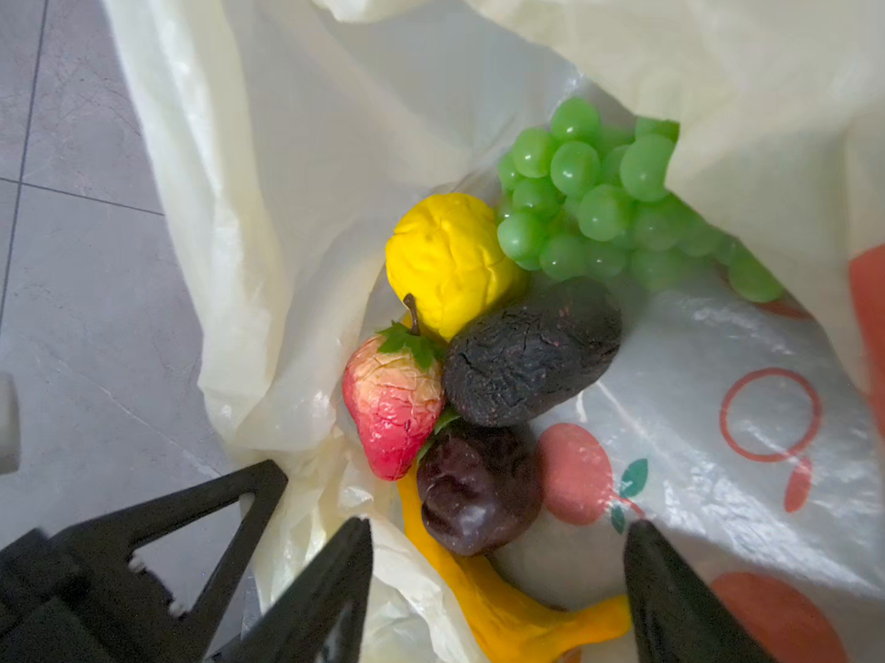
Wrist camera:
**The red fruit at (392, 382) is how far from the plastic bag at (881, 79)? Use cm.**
17.4 centimetres.

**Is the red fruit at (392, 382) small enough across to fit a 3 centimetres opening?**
No.

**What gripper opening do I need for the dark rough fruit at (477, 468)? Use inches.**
2.2 inches.

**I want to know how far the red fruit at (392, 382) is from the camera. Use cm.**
18.4 centimetres.

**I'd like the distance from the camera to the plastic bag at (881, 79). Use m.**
0.061 metres.

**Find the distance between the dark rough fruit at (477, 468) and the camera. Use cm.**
18.3 centimetres.

